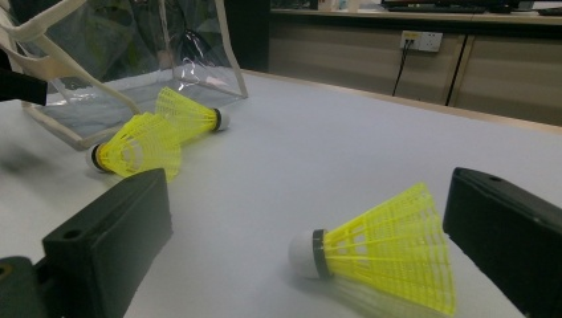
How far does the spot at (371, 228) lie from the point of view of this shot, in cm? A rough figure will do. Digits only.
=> 15
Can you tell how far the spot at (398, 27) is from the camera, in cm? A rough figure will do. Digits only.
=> 136
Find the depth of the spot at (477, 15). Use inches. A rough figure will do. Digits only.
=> 46
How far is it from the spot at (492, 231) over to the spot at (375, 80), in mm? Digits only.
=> 1582
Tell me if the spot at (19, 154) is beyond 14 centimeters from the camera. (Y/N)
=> Y.
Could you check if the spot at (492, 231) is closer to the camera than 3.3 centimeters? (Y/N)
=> N.
